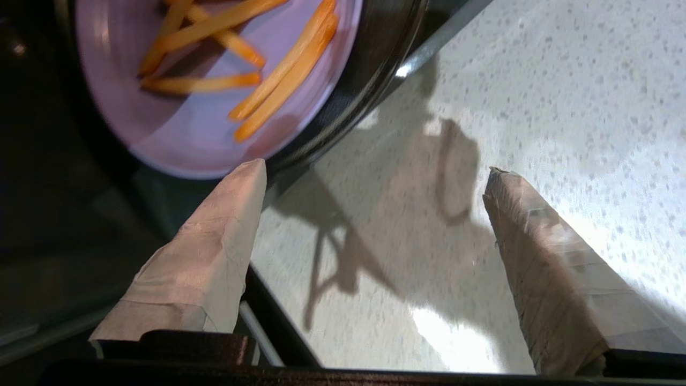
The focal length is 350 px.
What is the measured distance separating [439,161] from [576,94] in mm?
89

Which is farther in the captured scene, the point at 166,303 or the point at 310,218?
the point at 310,218

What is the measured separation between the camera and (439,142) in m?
0.23

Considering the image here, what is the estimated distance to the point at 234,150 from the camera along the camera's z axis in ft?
0.69

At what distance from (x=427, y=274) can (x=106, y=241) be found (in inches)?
9.03

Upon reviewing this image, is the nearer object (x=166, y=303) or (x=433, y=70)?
(x=166, y=303)

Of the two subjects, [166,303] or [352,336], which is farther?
[352,336]

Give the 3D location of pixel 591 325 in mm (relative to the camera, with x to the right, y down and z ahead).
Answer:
(51, 27, 70)

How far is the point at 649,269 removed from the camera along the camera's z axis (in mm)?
199

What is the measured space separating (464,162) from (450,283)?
0.08 metres

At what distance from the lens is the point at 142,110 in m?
0.23

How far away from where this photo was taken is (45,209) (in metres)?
0.23

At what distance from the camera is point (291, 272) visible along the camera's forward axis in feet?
0.91

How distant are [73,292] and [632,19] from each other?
37.5cm

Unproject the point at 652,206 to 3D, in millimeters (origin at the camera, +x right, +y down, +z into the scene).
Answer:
(178, 7, 196)

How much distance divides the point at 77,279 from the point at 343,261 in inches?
6.93

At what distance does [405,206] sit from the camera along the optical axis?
0.799 ft

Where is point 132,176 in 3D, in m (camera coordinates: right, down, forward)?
(-0.168, -0.014, 0.273)

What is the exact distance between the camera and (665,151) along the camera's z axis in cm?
19.2

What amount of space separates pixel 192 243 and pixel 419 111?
187mm

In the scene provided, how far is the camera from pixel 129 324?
2.62 inches
